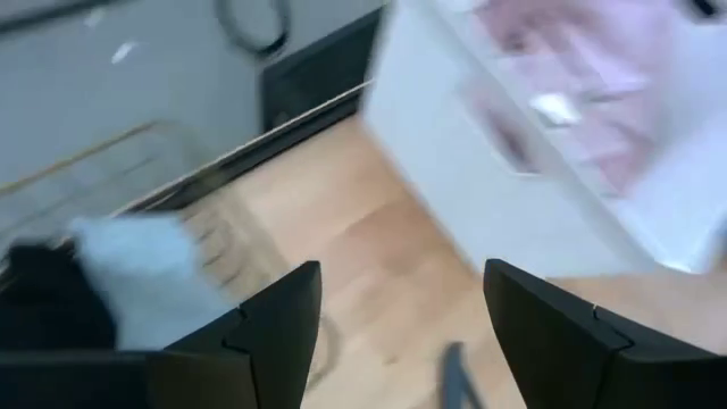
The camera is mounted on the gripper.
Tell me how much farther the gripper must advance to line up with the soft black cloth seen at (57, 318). Roughly 3.8 inches.
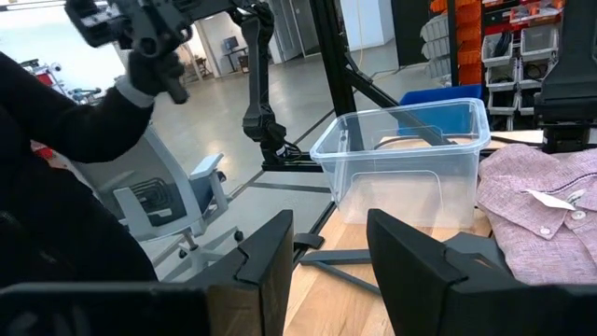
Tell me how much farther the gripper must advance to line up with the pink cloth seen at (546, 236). Roughly 7.9 inches.
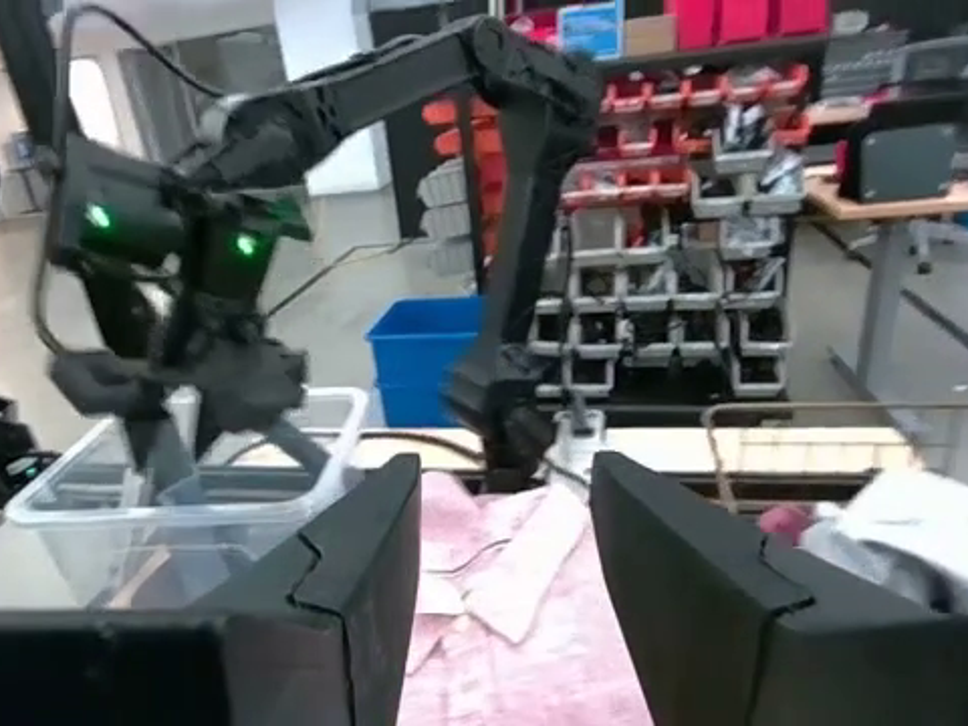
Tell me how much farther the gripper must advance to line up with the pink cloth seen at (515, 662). Roughly 8.6 inches.
